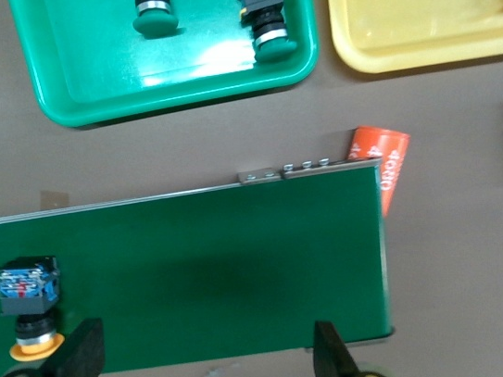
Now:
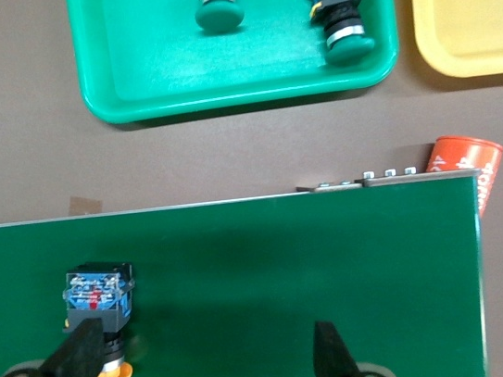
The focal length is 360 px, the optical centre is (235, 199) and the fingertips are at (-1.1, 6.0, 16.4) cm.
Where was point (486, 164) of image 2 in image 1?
[393, 151]
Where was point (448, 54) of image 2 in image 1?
[362, 52]
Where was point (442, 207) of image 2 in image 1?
[348, 193]
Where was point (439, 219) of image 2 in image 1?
[346, 204]
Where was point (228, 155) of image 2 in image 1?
[176, 147]
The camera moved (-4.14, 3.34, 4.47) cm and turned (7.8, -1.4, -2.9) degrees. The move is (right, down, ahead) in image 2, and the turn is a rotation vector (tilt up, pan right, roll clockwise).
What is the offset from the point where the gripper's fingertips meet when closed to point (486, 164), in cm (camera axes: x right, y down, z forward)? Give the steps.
Match in image 1: (393, 151)
Lens distortion: small
Corrected for the turn = (393, 151) rotated by (-7.8, 1.4, 2.9) degrees = (403, 208)
Parallax in x = 403 - 486 = -83 px
Pixels from centre = 403 - 235 = 168 px
Depth = (focal length * move right - pixels from centre * move ahead) / parallax = (360 * (-4.14) - 168 * 4.47) / (-83) = (-1490.4 - 750.96) / (-83) = -2241.36 / (-83) = 27.0 cm
Right of the camera ≈ 19.1 cm
Down from the camera ≈ -2.7 cm
Offset = (right, down, depth) - fingertips = (19.1, -2.7, 27.0) - (-1.1, 6.0, 16.4) = (20.2, -8.7, 10.6) cm
Would the fingertips close on that exact spot? no
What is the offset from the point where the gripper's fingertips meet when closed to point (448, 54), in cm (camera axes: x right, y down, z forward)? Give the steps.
Match in image 1: (362, 52)
Lens distortion: small
Corrected for the turn = (362, 52) rotated by (-7.8, 1.4, 2.9) degrees = (372, 112)
Parallax in x = 372 - 448 = -76 px
Pixels from centre = 372 - 235 = 137 px
Depth = (focal length * move right - pixels from centre * move ahead) / parallax = (360 * (-4.14) - 137 * 4.47) / (-76) = (-1490.4 - 612.39) / (-76) = -2102.79 / (-76) = 27.7 cm
Right of the camera ≈ 16.6 cm
Down from the camera ≈ -11.3 cm
Offset = (right, down, depth) - fingertips = (16.6, -11.3, 27.7) - (-1.1, 6.0, 16.4) = (17.7, -17.3, 11.3) cm
Would the fingertips close on that exact spot? no
